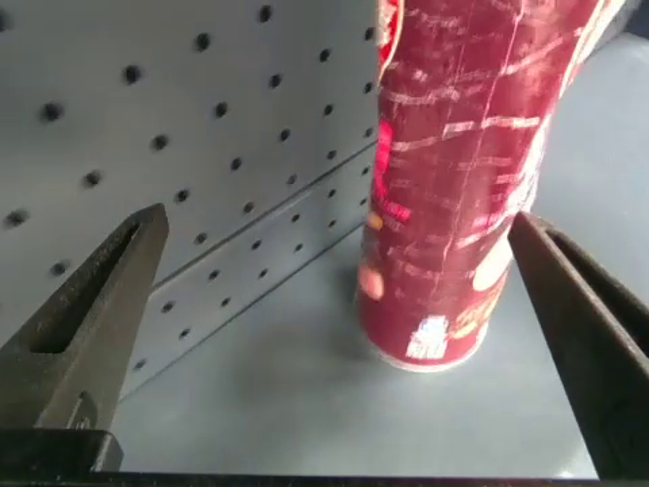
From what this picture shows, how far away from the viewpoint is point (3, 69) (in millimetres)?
99

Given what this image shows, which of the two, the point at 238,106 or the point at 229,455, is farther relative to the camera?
the point at 229,455

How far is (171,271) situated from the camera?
0.176 metres

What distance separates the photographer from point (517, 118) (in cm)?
12.7

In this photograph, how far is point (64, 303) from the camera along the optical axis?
86mm

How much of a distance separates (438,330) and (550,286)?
0.086 meters

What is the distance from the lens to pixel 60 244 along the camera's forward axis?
0.134m

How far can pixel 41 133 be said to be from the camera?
113mm

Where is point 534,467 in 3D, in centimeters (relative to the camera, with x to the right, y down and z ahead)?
(8.9, 9.5, 19.1)

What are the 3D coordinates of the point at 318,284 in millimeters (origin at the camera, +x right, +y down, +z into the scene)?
(-4, 22, 241)

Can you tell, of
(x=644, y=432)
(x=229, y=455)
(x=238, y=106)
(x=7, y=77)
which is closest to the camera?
(x=644, y=432)

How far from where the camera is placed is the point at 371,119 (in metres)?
0.215

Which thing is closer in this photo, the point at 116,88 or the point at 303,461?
the point at 116,88

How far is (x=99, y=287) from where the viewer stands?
0.306 feet

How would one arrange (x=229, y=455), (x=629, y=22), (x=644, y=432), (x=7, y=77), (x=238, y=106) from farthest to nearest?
(x=629, y=22), (x=229, y=455), (x=238, y=106), (x=7, y=77), (x=644, y=432)

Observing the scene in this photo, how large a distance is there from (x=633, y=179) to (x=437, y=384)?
0.218 m

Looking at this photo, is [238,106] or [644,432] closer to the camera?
[644,432]

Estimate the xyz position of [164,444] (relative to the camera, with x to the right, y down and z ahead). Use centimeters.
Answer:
(-7.0, 8.7, 18.7)

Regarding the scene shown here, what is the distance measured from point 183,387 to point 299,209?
0.100 metres

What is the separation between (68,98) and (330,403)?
16.1 centimetres

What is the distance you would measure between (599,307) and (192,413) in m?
0.168

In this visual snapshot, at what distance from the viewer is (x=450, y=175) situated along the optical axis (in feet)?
0.465

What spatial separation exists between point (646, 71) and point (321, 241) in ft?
1.171
